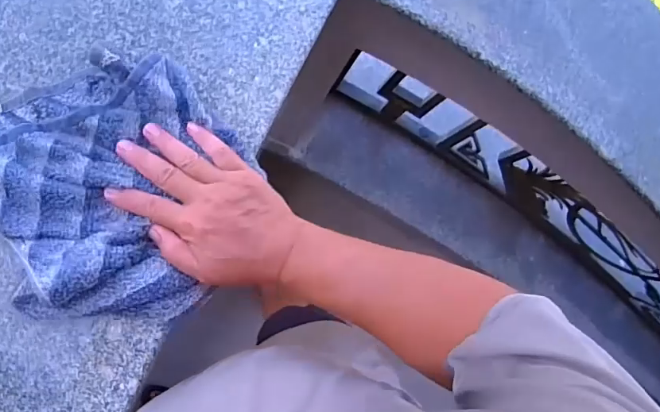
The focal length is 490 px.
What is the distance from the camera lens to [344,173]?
50.16 inches

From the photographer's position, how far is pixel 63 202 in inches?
15.98

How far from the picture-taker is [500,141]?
1.255 meters

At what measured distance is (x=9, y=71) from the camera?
421mm

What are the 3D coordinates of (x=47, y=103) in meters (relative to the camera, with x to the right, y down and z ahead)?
(-0.266, -0.113, 0.418)

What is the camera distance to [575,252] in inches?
55.53

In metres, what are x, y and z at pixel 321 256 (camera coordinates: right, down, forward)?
(-0.007, 0.043, 0.418)

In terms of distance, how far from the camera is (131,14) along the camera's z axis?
464 millimetres

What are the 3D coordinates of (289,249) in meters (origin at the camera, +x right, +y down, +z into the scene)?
(-0.035, 0.037, 0.418)

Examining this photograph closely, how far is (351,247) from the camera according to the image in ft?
1.374

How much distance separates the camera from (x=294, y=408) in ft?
0.962

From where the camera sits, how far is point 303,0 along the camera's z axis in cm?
51.6
